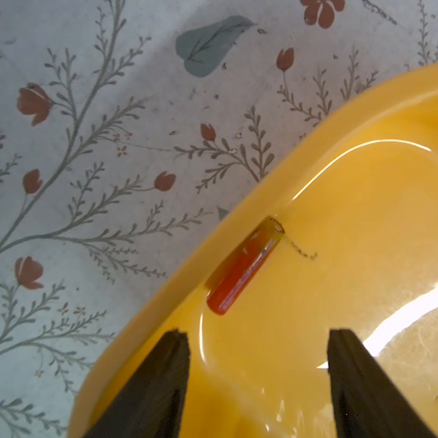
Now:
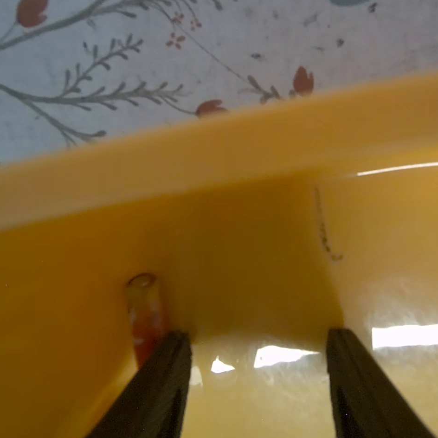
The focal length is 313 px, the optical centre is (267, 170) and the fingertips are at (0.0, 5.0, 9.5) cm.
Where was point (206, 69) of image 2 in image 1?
[147, 157]
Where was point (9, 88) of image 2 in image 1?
[40, 234]
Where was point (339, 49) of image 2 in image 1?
[218, 101]
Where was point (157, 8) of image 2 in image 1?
[102, 138]
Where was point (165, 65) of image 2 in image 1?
[123, 168]
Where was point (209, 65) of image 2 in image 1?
[148, 154]
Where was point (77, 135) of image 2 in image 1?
[92, 240]
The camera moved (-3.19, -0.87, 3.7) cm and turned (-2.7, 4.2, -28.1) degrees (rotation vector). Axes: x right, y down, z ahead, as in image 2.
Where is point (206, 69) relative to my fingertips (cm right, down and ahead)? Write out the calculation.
In image 1: (147, 157)
Lens distortion: small
Without the rotation = (147, 157) rotated by (2.7, -4.2, 28.1) degrees = (145, 79)
Parallax in x = 145 − 206 = -61 px
Pixels from centre = 145 − 267 = -122 px
Depth = (focal length × move right − pixels from centre × move ahead) / parallax = (313 × (-3.19) − (-122) × 3.7) / (-61) = (-998.47 − (-451.4)) / (-61) = -547.07 / (-61) = 9.0 cm
Right of the camera ≈ -1.7 cm
Down from the camera ≈ -2.7 cm
From the fingertips = (right, down, depth) − fingertips = (-1.7, -2.7, 9.0) − (0.0, 5.0, 9.5) = (-1.7, -7.7, -0.5) cm
Between the fingers? no
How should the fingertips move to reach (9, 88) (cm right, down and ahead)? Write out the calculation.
In image 1: (40, 234)
Lens distortion: small
Without the rotation = (40, 234) rotated by (2.7, -4.2, 28.1) degrees = (4, 96)
Parallax in y = 96 − 88 = 8 px, too small to triangulate
Depth by eye ≈ 9.5 cm
Right of the camera ≈ -7.8 cm
Down from the camera ≈ -2.3 cm
From the fingertips = (right, down, depth) − fingertips = (-7.8, -2.3, 9.5) − (0.0, 5.0, 9.5) = (-7.8, -7.3, 0.0) cm
Between the fingers? no
